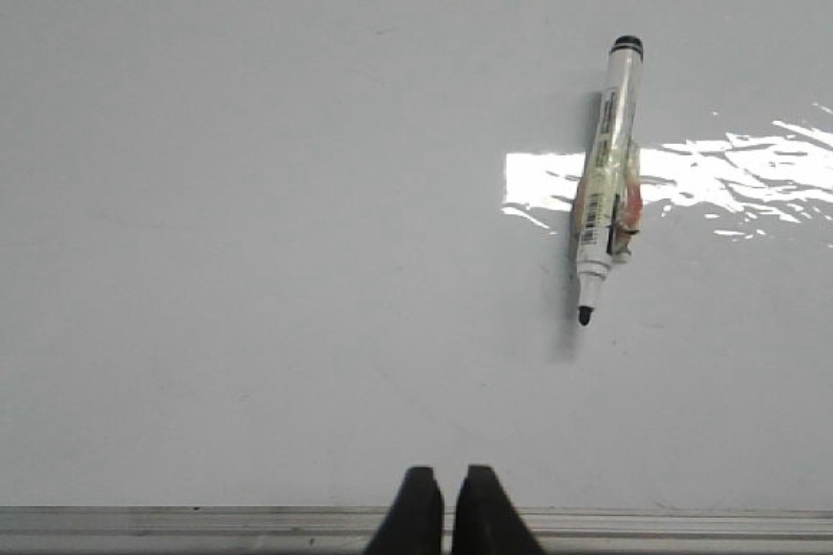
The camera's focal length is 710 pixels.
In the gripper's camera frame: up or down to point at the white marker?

Go up to aim at the white marker.

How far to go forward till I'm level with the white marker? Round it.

About 8 inches.

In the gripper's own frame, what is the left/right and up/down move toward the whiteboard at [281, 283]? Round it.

Move 3 inches left and 1 inch down.

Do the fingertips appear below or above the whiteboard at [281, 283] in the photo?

In the photo, the fingertips are below the whiteboard at [281, 283].

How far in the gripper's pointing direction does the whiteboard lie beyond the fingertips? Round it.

8 inches forward.

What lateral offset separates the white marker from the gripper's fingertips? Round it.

Maybe 3 inches right.

